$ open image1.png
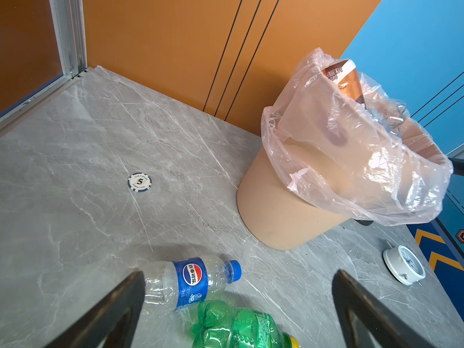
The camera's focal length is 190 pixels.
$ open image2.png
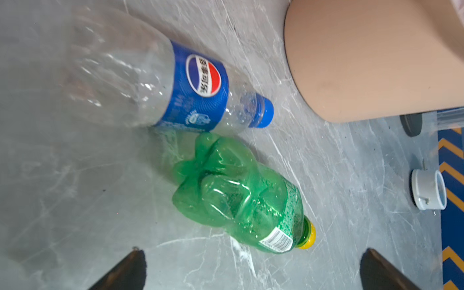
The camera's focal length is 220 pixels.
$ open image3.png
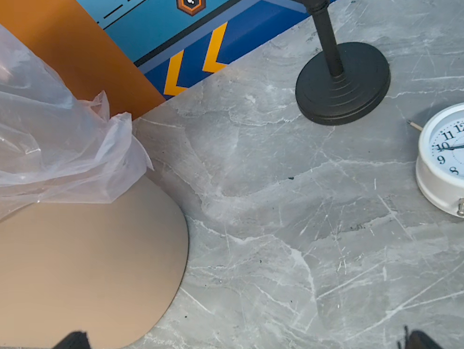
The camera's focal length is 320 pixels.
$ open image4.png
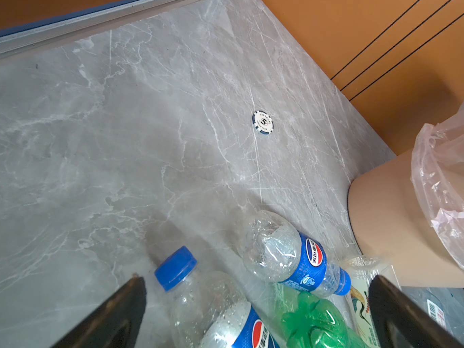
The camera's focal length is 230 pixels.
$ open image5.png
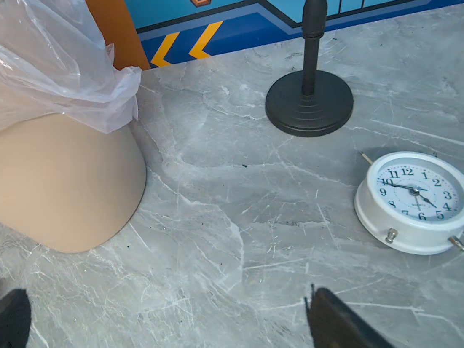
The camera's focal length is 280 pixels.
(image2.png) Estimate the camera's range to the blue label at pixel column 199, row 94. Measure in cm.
14.4 cm
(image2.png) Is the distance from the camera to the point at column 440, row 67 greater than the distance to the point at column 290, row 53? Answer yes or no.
no
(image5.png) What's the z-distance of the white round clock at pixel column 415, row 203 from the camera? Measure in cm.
31.7 cm
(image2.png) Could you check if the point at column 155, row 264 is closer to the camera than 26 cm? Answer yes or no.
yes
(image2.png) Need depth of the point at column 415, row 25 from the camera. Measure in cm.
16.0 cm
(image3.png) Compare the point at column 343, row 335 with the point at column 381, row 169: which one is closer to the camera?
the point at column 343, row 335
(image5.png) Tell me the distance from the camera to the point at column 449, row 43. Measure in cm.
46.9 cm
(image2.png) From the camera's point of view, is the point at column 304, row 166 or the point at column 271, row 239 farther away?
the point at column 304, row 166
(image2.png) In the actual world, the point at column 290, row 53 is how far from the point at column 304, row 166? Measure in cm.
13.5 cm
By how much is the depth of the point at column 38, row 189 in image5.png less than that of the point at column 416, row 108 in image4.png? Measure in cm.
24.9 cm
